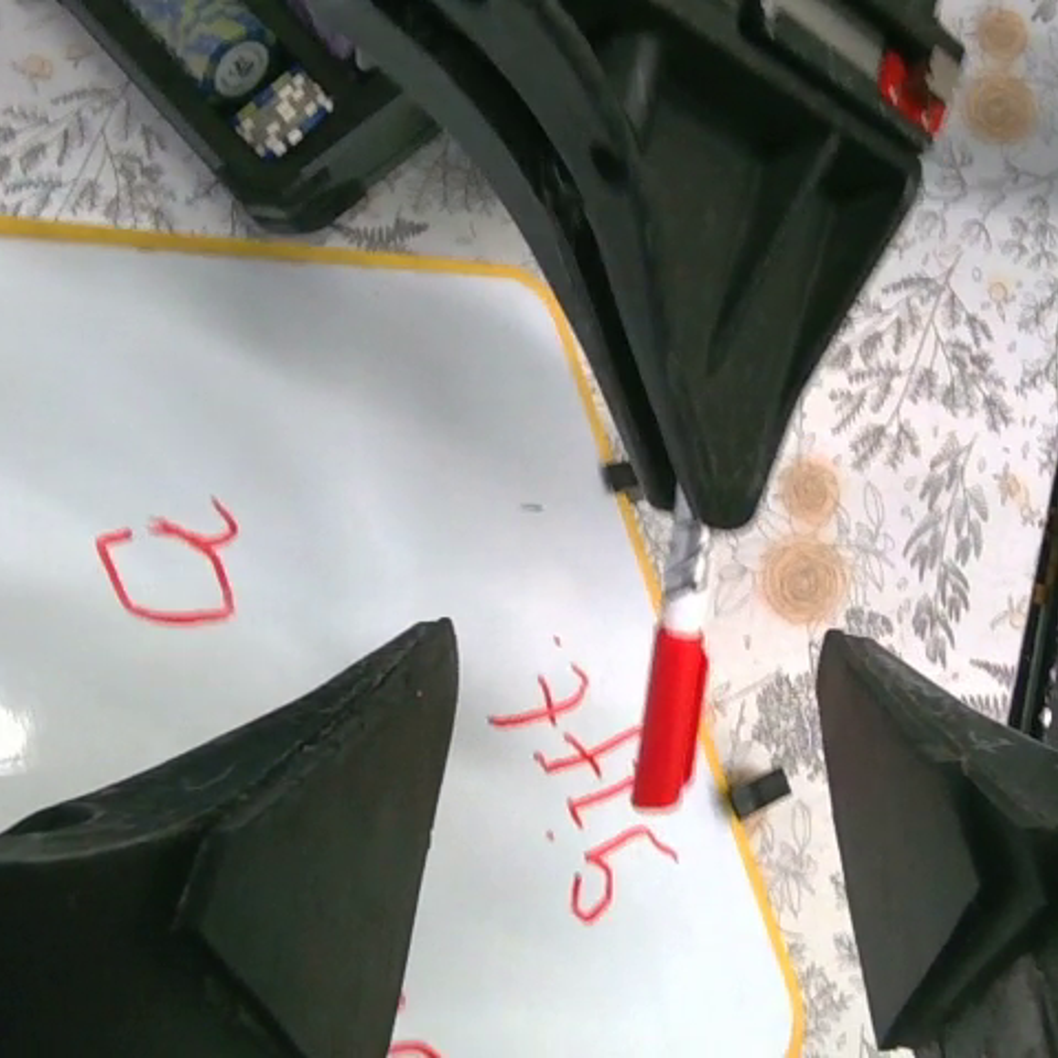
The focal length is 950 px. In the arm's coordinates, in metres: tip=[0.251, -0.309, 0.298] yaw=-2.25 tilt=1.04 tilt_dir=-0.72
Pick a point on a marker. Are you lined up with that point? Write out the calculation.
Marker: at (679, 660)
Spot straight below the gripper: (604, 679)
Error right in the image ≈ 0.012 m
Error up in the image ≈ 0.002 m
Image right, in the arm's axes = (cos(yaw), sin(yaw)) = (cos(-2.25), sin(-2.25)) = (-0.628, -0.778)
Image up, in the arm's axes = (-sin(yaw), cos(yaw)) = (0.778, -0.628)
Move = error right * image right + error up * image up = 0.012 * (-0.628, -0.778) + 0.002 * (0.778, -0.628) = (-0.006, -0.011) m
New position = tip + move = (0.251, -0.309) + (-0.006, -0.011) = (0.245, -0.320) m
Distance to move = sqrt((-0.006)^2 + (-0.011)^2) = 0.013 m
Lined up (within 0.02 m)? 0.013 < 0.02, so yes
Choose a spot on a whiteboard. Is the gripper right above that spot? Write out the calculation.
Whiteboard: at (133, 461)
Spot straight below the gripper: (604, 679)
Error right in the image ≈ -0.131 m
Error up in the image ≈ 0.056 m
Image right, in the arm's axes = (cos(yaw), sin(yaw)) = (cos(-2.25), sin(-2.25)) = (-0.628, -0.778)
Image up, in the arm's axes = (-sin(yaw), cos(yaw)) = (0.778, -0.628)
Move = error right * image right + error up * image up = -0.131 * (-0.628, -0.778) + 0.056 * (0.778, -0.628) = (0.126, 0.067) m
New position = tip + move = (0.251, -0.309) + (0.126, 0.067) = (0.377, -0.242) m
Distance to move = sqrt(0.126^2 + 0.067^2) = 0.143 m
Lined up (within 0.02 m)? 0.143 >= 0.02, so no
